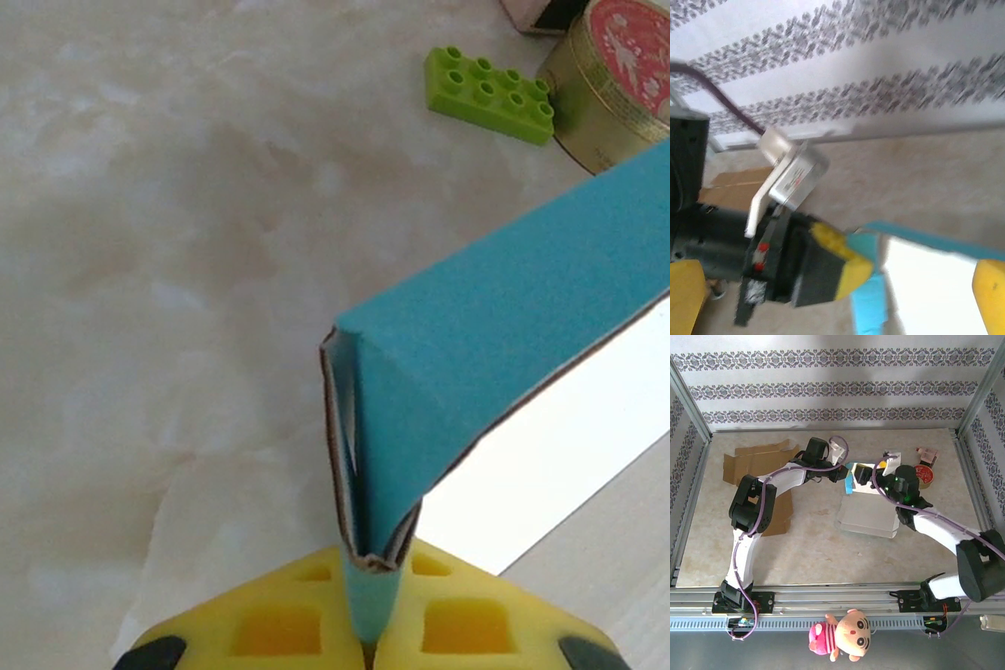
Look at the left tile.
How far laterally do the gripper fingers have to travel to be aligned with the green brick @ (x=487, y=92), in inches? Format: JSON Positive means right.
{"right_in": 2.1}
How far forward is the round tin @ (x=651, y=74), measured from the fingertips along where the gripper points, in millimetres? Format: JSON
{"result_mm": 239}
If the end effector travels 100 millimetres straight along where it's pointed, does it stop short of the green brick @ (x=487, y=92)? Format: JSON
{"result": true}
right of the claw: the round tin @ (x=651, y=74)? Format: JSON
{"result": true}
